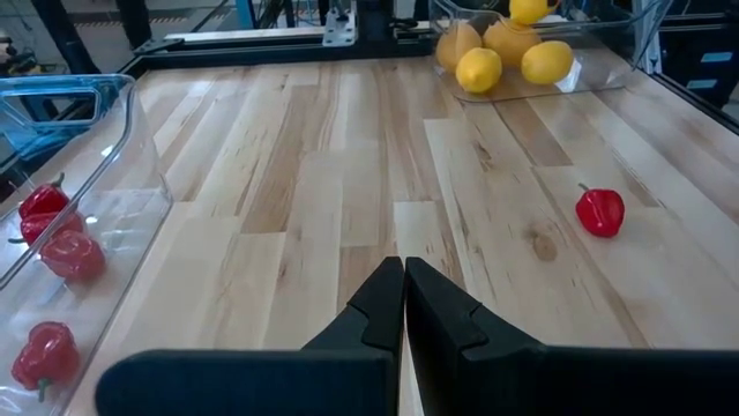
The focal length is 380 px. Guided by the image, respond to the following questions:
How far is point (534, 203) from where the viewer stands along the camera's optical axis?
0.312 m

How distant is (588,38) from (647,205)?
32.0 centimetres

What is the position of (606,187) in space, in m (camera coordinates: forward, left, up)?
(0.323, -0.205, 0.020)

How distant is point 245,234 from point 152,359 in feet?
0.905

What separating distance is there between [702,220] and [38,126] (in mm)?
559

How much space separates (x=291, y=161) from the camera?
0.375 meters

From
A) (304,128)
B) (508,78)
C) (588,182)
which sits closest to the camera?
(588,182)

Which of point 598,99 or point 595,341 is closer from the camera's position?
point 595,341

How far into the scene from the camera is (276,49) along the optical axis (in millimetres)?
567

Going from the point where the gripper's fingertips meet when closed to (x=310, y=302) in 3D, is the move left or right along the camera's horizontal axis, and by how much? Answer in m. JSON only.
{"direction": "left", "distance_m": 0.051}

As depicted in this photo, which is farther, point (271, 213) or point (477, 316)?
point (271, 213)

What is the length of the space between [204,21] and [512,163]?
3.771 m

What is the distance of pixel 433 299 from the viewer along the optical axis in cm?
7.7

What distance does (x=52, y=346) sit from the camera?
0.208m

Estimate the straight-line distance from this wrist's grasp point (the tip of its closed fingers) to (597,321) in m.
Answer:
0.181

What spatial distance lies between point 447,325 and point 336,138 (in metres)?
0.356

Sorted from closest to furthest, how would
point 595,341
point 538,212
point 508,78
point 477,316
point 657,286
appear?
1. point 477,316
2. point 595,341
3. point 657,286
4. point 538,212
5. point 508,78

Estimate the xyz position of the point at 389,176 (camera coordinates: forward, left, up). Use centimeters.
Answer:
(34.8, -1.7, 3.2)

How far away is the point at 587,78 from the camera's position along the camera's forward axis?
19.28 inches

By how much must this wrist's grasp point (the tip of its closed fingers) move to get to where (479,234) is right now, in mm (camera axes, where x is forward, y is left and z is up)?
(178, -73, 1)

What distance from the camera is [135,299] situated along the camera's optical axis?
0.833 ft

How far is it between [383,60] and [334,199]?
330 mm

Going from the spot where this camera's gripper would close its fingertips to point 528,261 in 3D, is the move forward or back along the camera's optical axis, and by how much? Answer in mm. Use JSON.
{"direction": "forward", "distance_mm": 156}

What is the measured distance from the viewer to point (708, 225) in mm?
284

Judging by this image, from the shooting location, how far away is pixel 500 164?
356 millimetres

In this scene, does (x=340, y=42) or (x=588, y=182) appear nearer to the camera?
(x=588, y=182)

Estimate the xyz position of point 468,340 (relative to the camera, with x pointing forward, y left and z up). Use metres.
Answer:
(0.061, -0.016, -0.021)
